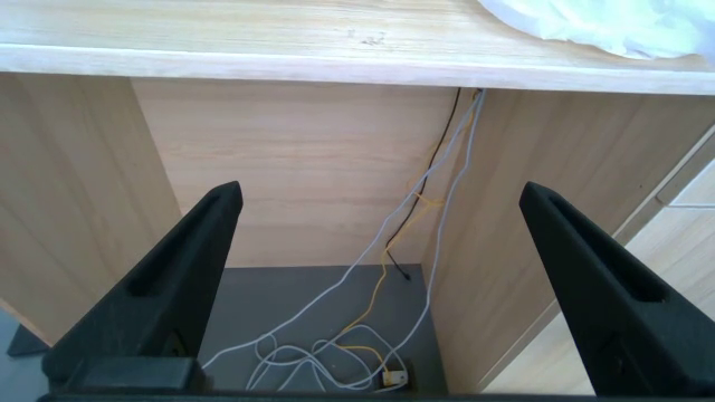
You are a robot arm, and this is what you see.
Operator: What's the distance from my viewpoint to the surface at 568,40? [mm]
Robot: 280 mm
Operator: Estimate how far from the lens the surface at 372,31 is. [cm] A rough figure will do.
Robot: 26 cm
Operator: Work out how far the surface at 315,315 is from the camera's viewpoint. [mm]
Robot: 1072 mm
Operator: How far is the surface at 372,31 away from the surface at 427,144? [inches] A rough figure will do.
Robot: 24 in
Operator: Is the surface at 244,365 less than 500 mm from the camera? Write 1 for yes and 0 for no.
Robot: 0
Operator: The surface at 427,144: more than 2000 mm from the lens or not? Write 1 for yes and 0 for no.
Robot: 0
